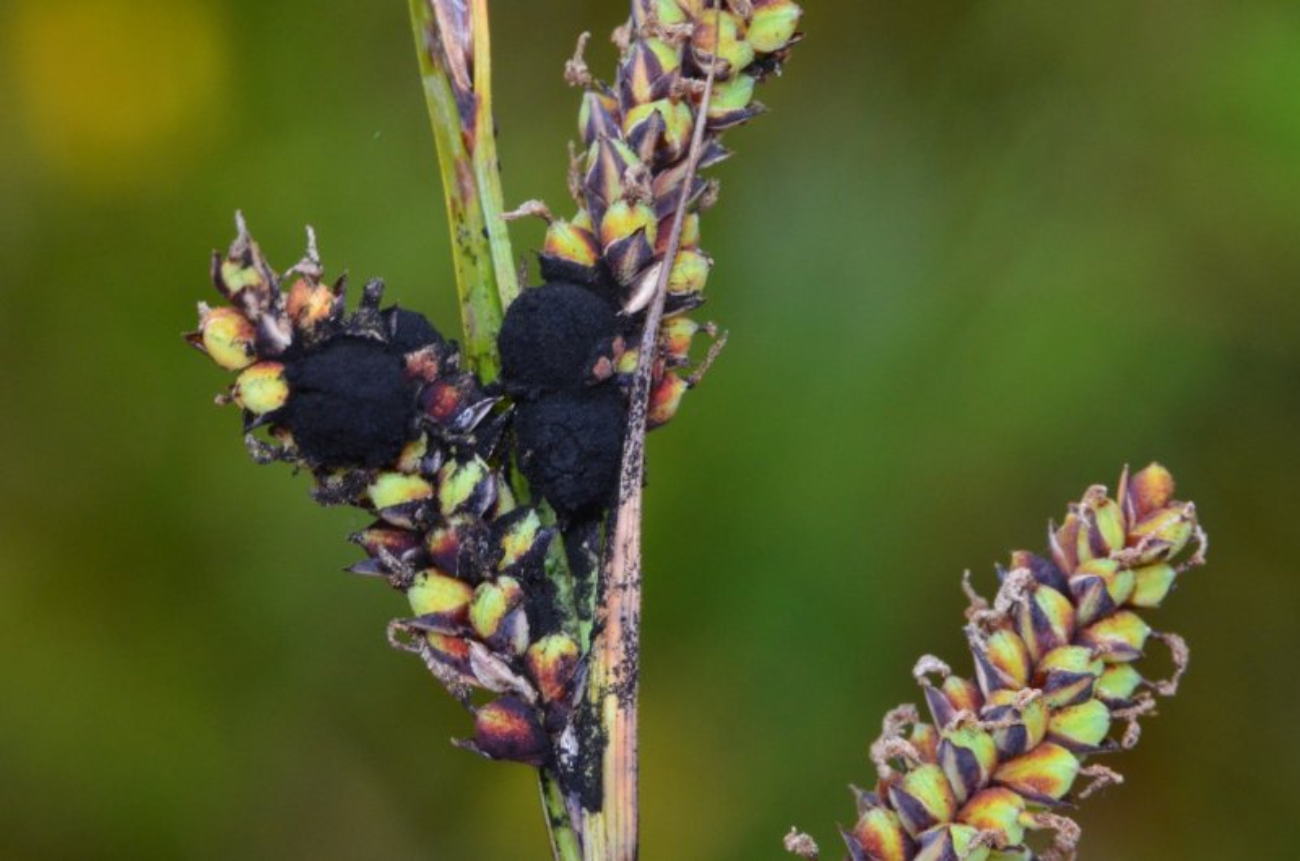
Q: How far does the camera sit from the yellow-green spikelet seen at (x=1035, y=684), in inches? Format: JSON
A: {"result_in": 2.6}
Q: Please tell me the depth of the cluster of seed heads seen at (x=405, y=478) as seen from the camera. [inches] Format: JSON
A: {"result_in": 2.5}
Q: Let me check the distance from the cluster of seed heads seen at (x=405, y=478) to the black sooty spore mass seen at (x=356, y=395). [inches] Format: JSON
A: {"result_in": 0.1}
Q: How far is the seed capsule seen at (x=1040, y=774) from the yellow-green spikelet seen at (x=1035, y=684), in inches? Format: JSON
A: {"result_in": 0.1}
Q: How far off is the black sooty spore mass seen at (x=356, y=395) from whoever took this picture, in inches? Format: JSON
A: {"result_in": 2.4}
Q: Could you work out the distance between the spot at (x=602, y=324) and the spot at (x=496, y=674), in inches? Format: JSON
A: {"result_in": 0.4}
